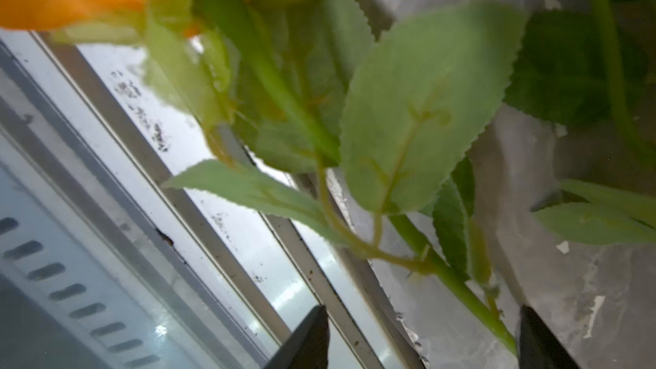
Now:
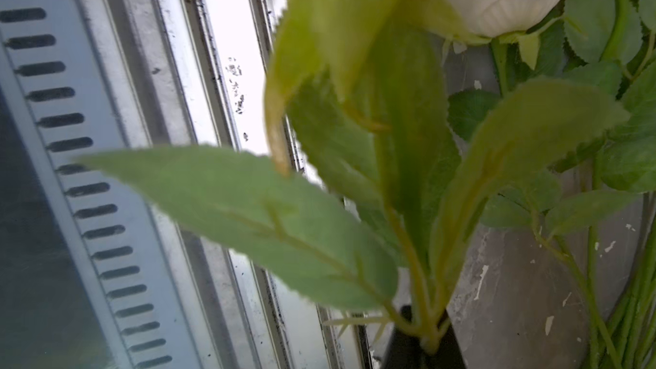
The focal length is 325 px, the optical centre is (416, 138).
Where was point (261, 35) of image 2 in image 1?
hidden
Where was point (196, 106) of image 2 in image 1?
[107, 152]
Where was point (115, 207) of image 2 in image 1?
[83, 285]
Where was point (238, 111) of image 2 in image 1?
[160, 146]
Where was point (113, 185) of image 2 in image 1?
[67, 264]
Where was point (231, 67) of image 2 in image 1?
[122, 87]
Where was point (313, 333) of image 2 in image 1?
out of view
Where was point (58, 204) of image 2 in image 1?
[26, 289]
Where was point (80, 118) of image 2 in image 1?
out of view
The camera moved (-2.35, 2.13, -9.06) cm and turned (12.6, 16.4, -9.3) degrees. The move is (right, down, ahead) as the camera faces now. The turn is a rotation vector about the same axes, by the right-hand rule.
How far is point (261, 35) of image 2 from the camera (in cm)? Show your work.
In image 1: hidden, so can't triangulate
Estimated depth ~ 16.8 cm
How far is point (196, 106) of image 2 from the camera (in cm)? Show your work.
In image 1: (107, 152)
Lens distortion: small
Without the rotation = (107, 152) rotated by (-12.6, -16.4, 9.3) degrees = (-161, 163)
Parallax in x = -161 - 196 = -357 px
Pixels from centre = -161 - 416 = -577 px
Depth = (focal length * move right - pixels from centre * move ahead) / parallax = (325 * (-2.35) - (-577) * (-9.06)) / (-357) = (-763.75 - 5227.62) / (-357) = -5991.37 / (-357) = 16.8 cm
